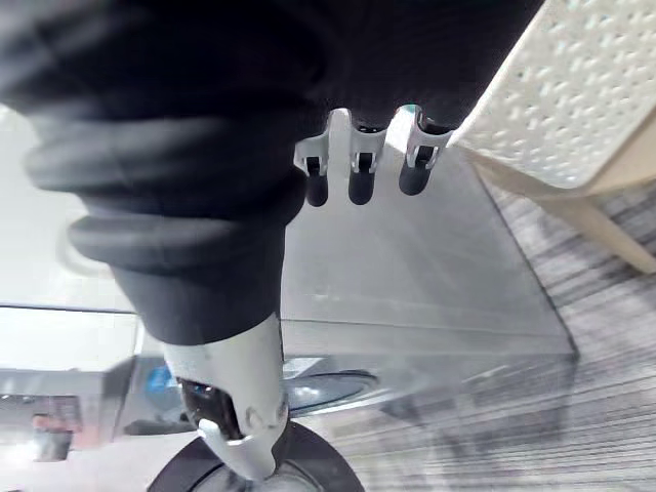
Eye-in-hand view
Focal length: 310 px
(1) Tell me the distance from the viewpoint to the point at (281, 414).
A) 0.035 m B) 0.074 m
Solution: B) 0.074 m
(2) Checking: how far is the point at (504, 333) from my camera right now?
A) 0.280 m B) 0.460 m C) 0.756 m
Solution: B) 0.460 m
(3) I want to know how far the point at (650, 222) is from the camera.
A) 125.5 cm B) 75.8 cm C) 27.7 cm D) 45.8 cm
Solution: D) 45.8 cm
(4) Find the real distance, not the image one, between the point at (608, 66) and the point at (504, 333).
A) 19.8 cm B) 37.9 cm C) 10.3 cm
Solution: B) 37.9 cm
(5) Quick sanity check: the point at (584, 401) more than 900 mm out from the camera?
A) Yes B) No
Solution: B) No
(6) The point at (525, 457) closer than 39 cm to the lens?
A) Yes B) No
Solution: B) No
